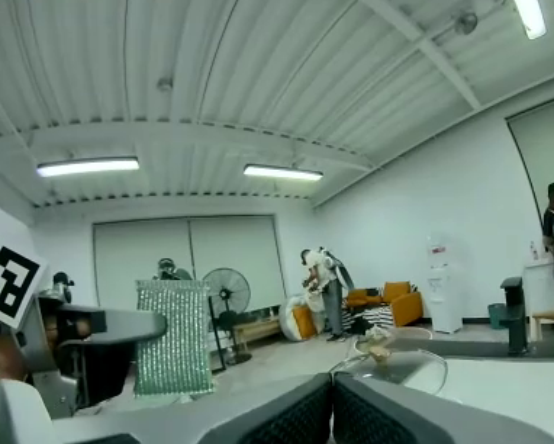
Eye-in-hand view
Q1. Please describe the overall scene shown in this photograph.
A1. The photograph shows a bright indoor room with white walls, a corrugated ceiling and tube lights, viewed from a gripper whose dark jaws appear at the bottom edge. A person stands in the background near orange seating, with a pedestal fan and covered windows behind. A shiny green textured sheet hangs upright on the left, and a pale tabletop is visible on the right.

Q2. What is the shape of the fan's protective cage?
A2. The fan's protective cage is round.

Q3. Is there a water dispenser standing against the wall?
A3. Yes, there is.

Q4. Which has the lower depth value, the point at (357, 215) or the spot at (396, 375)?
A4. The spot at (396, 375).

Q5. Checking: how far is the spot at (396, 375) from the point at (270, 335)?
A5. 13.1 feet.

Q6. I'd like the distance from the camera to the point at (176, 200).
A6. 13.3 feet.

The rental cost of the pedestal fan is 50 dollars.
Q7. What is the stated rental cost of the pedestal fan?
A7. 50 dollars.

